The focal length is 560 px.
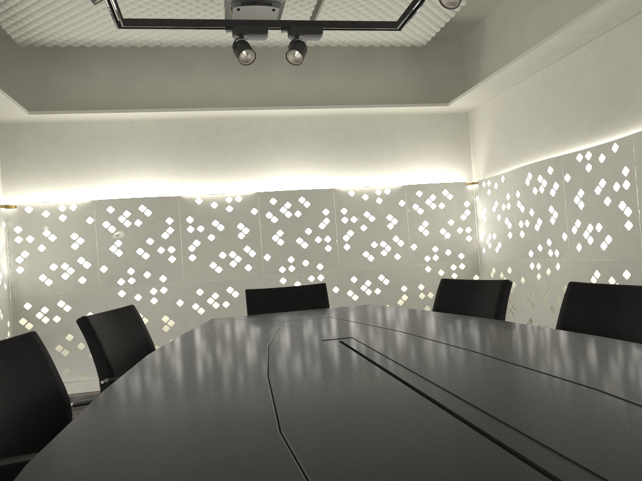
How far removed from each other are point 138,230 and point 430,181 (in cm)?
239

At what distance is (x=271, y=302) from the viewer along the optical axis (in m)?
2.78

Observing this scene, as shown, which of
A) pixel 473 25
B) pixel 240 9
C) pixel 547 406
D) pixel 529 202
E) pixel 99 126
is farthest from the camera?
pixel 473 25

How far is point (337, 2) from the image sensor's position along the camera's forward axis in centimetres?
353

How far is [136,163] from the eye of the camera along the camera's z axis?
4247 mm

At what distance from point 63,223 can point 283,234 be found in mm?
1595

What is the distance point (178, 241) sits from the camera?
13.6ft

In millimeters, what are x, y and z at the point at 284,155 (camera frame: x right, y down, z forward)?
(-290, -687, 4465)

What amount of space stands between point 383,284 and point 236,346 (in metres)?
2.88

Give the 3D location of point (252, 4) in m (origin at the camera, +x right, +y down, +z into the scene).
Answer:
(-0.37, -1.26, 2.98)

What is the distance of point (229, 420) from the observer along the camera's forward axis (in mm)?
889

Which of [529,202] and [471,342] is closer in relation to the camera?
[471,342]

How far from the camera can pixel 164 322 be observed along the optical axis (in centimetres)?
411

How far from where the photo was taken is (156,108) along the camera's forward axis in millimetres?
4290

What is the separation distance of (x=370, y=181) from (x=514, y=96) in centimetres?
127

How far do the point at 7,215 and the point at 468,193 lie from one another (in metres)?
3.50

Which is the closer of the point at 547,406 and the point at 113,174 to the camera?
the point at 547,406

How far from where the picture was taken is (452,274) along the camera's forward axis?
4706 millimetres

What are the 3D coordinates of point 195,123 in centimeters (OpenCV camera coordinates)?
(-98, -92, 434)

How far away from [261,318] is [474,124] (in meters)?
3.10

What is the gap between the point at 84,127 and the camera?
4.18m

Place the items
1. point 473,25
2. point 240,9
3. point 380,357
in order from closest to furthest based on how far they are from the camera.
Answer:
point 380,357, point 240,9, point 473,25

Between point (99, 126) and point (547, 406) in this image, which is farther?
point (99, 126)
